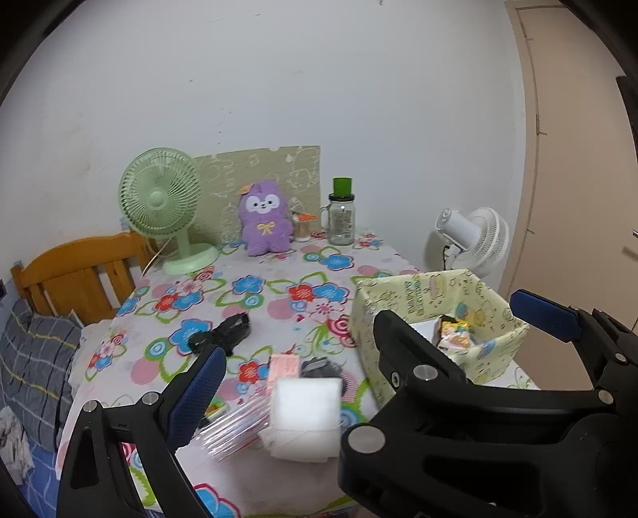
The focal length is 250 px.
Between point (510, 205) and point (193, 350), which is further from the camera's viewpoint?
point (510, 205)

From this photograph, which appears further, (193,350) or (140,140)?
(140,140)

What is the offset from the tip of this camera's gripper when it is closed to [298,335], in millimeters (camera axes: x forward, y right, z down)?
(244, -36, 54)

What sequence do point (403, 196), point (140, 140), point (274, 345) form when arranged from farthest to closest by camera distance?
point (403, 196), point (140, 140), point (274, 345)

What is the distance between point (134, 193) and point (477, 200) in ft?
4.010

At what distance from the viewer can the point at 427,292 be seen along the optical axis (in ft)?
1.124

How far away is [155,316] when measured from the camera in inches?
16.01

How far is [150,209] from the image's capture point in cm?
42.5

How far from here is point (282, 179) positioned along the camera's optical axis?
2.284 feet

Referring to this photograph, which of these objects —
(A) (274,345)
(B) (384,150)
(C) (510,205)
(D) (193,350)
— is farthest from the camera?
(C) (510,205)

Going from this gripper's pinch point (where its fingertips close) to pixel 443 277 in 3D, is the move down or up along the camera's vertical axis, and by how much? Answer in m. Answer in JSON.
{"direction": "up", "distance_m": 0.037}

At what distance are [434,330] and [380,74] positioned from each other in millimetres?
783

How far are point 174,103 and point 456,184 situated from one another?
105.1 cm

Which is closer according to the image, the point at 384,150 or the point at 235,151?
the point at 235,151

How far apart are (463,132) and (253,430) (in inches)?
43.74

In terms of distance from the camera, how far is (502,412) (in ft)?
0.137

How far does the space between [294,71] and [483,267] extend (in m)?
0.862

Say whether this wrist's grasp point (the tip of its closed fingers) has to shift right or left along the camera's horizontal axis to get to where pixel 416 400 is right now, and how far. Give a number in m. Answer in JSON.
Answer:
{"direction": "right", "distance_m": 0.026}

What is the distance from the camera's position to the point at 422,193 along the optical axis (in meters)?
0.826

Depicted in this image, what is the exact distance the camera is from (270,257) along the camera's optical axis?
24.81 inches

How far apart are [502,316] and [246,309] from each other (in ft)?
1.369

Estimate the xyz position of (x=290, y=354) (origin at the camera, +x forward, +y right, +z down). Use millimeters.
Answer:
(339, -45, 109)

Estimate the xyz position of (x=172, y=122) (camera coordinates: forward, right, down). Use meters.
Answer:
(0.514, -0.440, -0.460)

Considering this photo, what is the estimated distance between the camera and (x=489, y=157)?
2.641 feet

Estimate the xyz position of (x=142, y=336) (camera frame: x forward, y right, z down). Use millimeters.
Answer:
(353, -328, 106)

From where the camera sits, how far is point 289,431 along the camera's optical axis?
0.663ft

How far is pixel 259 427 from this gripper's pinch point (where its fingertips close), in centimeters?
17.3
